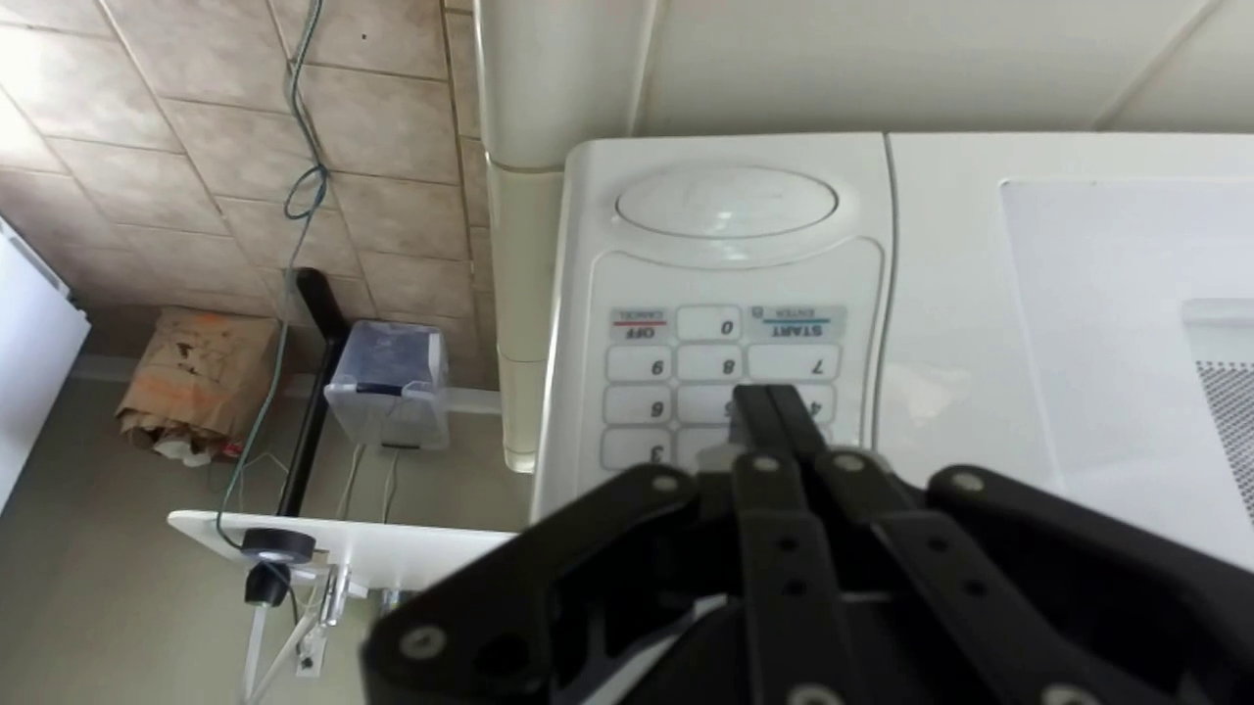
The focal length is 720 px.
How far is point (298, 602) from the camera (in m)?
2.062
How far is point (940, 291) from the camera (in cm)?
19.4
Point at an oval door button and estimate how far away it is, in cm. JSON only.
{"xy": [726, 203], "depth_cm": 20.9}
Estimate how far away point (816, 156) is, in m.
0.217
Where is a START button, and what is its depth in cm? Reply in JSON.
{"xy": [795, 331], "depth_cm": 19.0}
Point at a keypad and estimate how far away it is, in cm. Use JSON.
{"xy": [638, 403], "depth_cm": 18.5}
